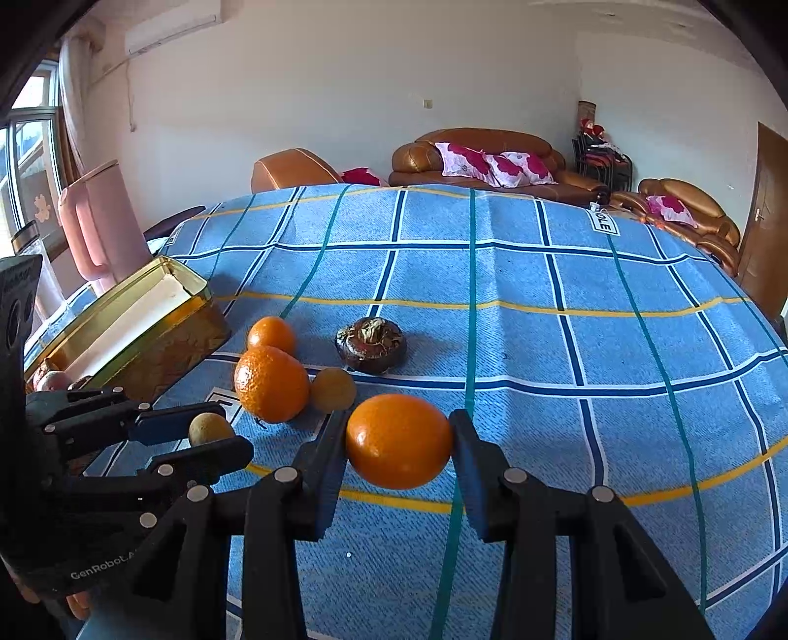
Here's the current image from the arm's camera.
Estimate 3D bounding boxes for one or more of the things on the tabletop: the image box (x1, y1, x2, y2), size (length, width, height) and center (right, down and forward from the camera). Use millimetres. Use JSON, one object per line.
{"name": "dark brown water chestnut", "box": [335, 317, 407, 375], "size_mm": [40, 33, 26], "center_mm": [-14, 17, 190]}

